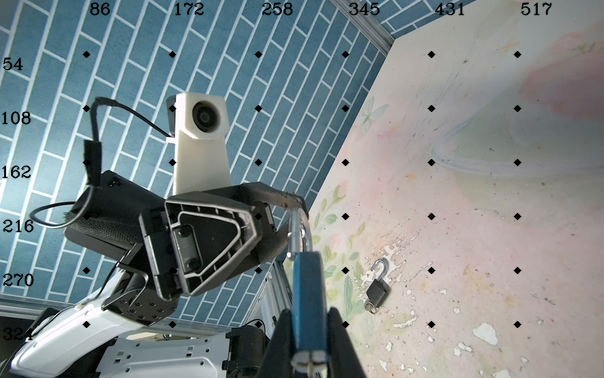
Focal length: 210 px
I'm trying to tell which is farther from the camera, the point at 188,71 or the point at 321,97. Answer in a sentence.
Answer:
Between the point at 188,71 and the point at 321,97, the more distant from the lens is the point at 321,97.
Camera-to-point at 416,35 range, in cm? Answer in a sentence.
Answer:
Relative to the camera, the point at 416,35 sits at a depth of 52.3 centimetres.
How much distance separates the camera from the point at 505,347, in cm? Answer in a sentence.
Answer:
The distance from the camera to the point at 505,347 is 21.0 centimetres.
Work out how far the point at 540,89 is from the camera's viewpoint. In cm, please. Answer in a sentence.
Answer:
The z-distance from the camera to the point at 540,89 is 26.4 centimetres.
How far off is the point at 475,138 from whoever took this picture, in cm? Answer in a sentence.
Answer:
The camera's distance to the point at 475,138 comes out to 30.9 centimetres.
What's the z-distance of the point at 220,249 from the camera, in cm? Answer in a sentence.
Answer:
By my estimate, the point at 220,249 is 14.3 centimetres from the camera.
